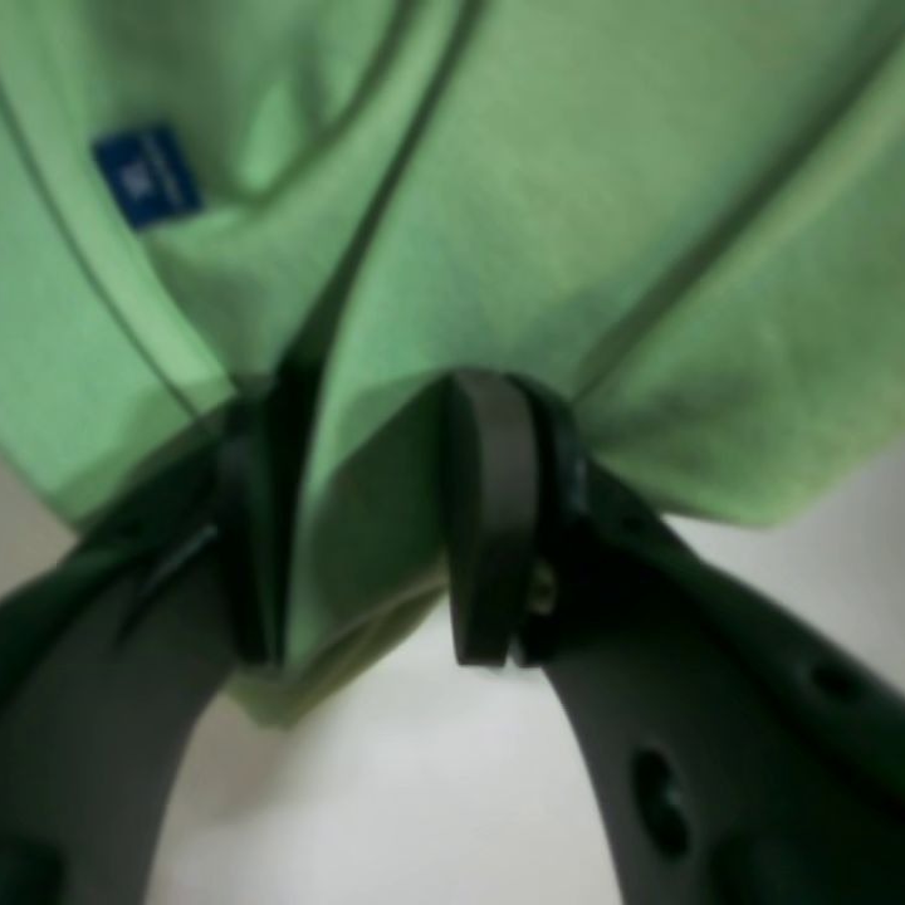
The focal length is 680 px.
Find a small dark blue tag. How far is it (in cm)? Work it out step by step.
Location: (148, 172)
Opposite edges: (112, 192), (184, 159)
Span in the image = √((184 - 112)² + (192 - 159)²) = 79 px
Physical span ≈ 1.3 cm
Depth = focal length × physical span / span in the image = 680 × 1.3 / 79 = 11.2 cm
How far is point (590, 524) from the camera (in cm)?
8.1
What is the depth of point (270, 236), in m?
0.110
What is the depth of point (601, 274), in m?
0.126
